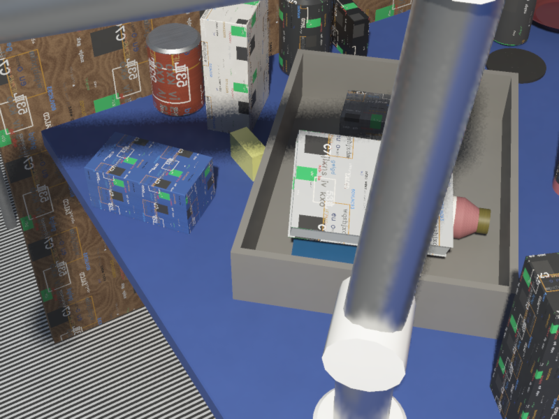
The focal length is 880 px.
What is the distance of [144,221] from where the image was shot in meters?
1.075

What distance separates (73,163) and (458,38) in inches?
29.59

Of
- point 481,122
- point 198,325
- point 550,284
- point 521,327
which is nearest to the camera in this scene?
point 550,284

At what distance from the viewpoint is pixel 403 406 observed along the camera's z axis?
883 millimetres

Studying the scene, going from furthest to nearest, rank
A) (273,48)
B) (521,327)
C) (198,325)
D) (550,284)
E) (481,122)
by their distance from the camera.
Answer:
(273,48) → (481,122) → (198,325) → (521,327) → (550,284)

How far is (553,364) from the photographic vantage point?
764 millimetres

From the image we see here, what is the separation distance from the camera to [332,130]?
1204 mm

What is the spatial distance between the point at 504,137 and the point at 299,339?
0.416 metres

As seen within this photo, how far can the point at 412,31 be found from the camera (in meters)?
0.525

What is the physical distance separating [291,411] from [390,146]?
0.388m

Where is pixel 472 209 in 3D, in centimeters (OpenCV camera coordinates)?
(22.4, 0.0, 102.4)

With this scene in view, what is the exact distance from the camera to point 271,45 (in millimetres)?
1768

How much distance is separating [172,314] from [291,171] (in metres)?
0.273

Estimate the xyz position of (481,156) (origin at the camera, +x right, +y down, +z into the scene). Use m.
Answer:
(0.267, -0.070, 1.163)

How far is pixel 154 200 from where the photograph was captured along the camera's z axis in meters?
1.042

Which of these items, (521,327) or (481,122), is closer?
(521,327)

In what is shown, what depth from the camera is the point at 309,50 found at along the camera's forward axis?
1.218 meters

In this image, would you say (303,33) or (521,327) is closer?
(521,327)

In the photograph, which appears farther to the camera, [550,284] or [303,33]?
[303,33]

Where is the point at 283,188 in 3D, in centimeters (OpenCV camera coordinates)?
(0.5, -2.6, 111.6)

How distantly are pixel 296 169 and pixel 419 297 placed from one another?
0.201m

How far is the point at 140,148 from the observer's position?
42.43 inches

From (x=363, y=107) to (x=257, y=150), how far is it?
5.75 inches
